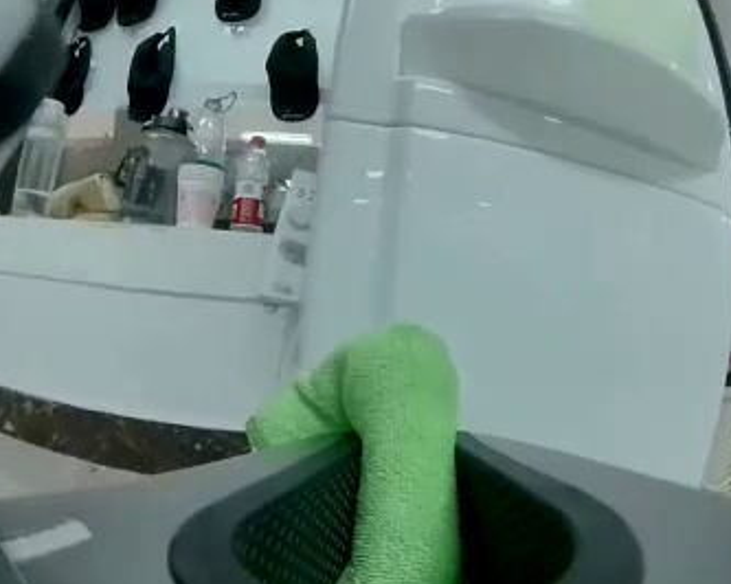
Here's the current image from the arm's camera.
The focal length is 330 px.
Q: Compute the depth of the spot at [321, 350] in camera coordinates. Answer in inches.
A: 5.3 in.
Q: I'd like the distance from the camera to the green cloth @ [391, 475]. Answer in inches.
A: 3.7 in.
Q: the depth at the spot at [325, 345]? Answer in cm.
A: 13.5 cm from the camera.
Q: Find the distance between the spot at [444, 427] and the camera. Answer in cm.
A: 9.9 cm.
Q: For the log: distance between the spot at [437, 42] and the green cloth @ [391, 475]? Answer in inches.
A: Close to 6.8 in.
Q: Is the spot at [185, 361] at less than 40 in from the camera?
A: Yes
